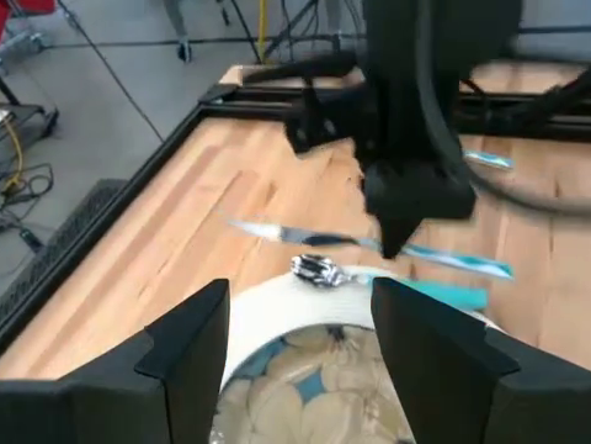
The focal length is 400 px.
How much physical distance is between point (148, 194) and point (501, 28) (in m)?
0.542

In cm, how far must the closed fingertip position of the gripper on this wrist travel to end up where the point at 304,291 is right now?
32.9

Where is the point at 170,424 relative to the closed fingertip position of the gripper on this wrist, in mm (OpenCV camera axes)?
(-20, 10, -52)

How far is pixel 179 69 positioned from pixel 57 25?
1930 mm

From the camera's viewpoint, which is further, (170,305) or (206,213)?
(206,213)

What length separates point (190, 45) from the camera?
3156 mm

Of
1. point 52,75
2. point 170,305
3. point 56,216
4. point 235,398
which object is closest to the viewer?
point 235,398

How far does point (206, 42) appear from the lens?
314.3cm

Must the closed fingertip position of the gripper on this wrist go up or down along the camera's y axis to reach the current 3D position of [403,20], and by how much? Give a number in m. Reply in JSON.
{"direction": "up", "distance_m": 0.104}

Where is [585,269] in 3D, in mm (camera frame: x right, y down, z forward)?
(278, 46, 402)

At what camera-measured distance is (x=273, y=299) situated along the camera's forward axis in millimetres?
433

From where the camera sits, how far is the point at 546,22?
2.287 metres

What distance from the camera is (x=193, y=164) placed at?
2.100 feet

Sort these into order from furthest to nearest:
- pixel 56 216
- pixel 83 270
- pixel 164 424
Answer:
pixel 56 216
pixel 83 270
pixel 164 424

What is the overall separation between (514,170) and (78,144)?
2551 millimetres

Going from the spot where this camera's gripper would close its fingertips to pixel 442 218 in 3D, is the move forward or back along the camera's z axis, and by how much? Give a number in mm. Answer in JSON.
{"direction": "forward", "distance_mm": 103}

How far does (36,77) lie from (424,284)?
4.029 metres

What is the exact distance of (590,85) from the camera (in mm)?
469

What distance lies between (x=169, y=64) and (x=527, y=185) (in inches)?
118.79

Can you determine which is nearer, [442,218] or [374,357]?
[442,218]

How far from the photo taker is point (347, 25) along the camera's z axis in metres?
2.767

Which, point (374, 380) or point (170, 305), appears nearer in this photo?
point (374, 380)

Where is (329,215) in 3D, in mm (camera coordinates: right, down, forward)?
(41, -8, 510)

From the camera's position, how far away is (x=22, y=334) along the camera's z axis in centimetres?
46.3

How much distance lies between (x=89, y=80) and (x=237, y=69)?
9.221 feet

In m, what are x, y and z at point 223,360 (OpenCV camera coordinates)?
(-0.017, 0.033, 0.094)

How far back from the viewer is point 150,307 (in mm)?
457
